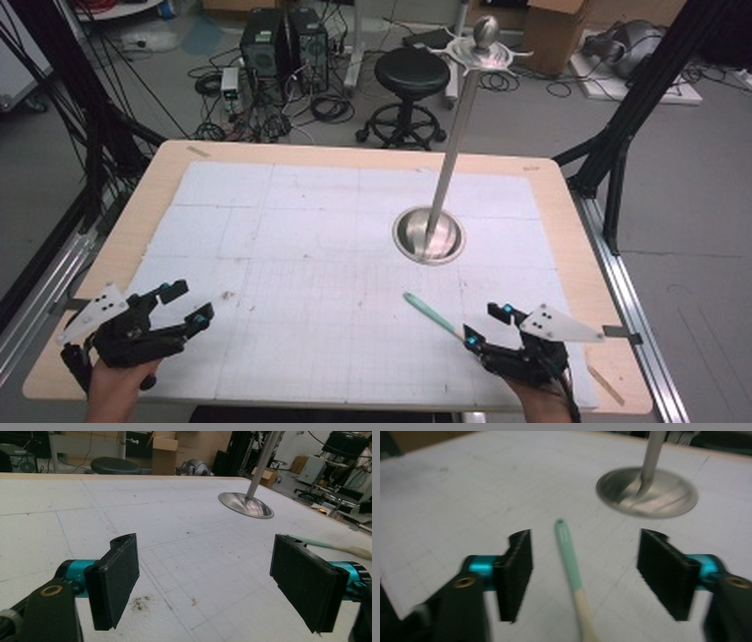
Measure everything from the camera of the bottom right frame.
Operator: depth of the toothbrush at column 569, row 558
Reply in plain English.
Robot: Measured from the camera, the toothbrush at column 569, row 558 is 0.204 meters away.
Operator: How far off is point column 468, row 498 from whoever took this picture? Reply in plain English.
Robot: Point column 468, row 498 appears at a camera distance of 0.309 meters.
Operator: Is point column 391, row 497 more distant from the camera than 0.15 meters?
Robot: Yes.
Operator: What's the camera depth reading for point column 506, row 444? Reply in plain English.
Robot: Point column 506, row 444 sits 0.490 meters from the camera.
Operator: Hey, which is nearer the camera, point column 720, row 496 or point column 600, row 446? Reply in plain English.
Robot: Measured from the camera, the closer of point column 720, row 496 and point column 600, row 446 is point column 720, row 496.
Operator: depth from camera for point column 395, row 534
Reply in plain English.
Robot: The camera sees point column 395, row 534 at a depth of 0.254 meters.
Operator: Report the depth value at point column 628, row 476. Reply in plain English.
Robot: Point column 628, row 476 is at a depth of 0.316 meters.
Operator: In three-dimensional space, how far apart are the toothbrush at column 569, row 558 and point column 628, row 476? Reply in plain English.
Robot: Between the toothbrush at column 569, row 558 and point column 628, row 476, the distance is 0.195 meters.
